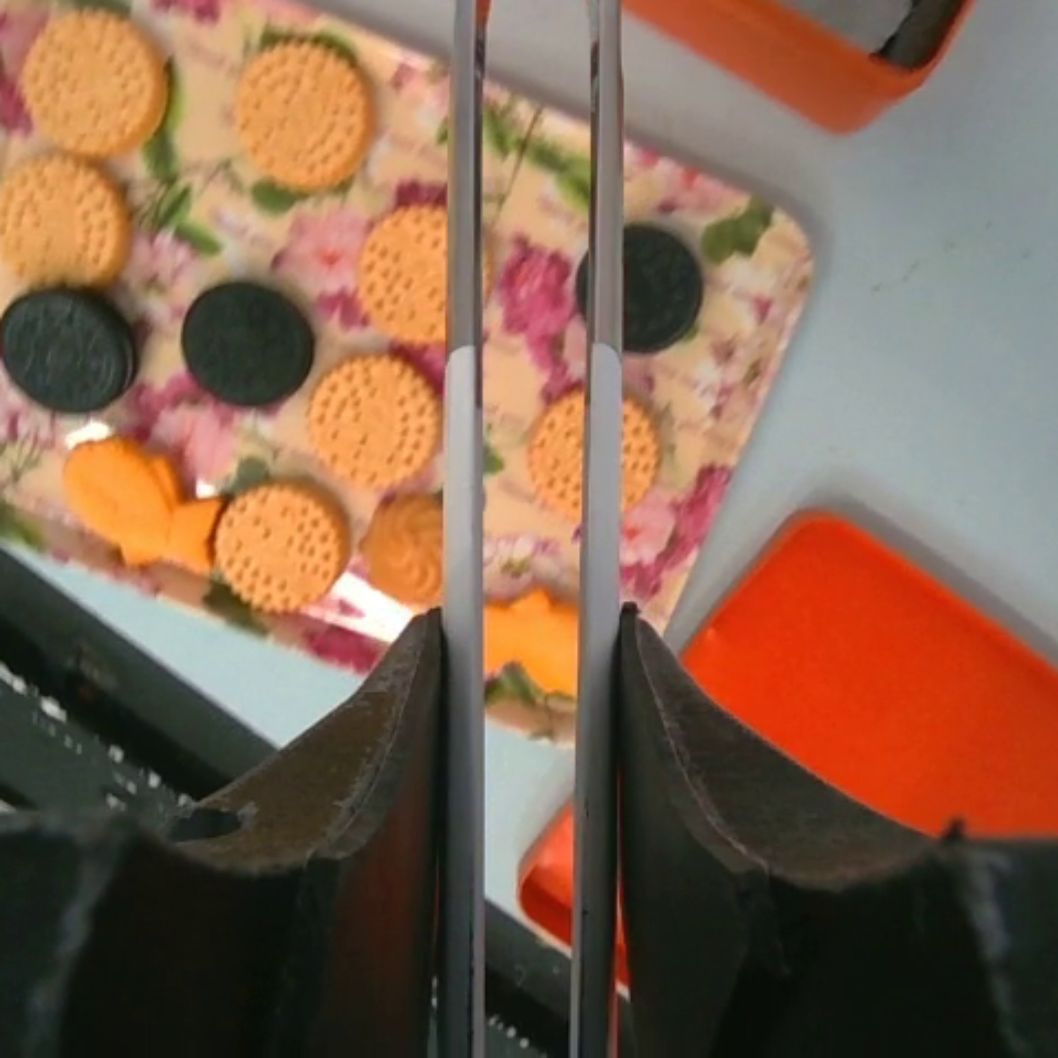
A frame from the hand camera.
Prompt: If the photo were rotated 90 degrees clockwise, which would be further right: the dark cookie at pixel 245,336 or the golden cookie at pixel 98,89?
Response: the golden cookie

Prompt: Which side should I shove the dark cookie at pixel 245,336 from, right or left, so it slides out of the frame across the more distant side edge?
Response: left

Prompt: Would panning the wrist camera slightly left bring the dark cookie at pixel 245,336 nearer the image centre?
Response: yes

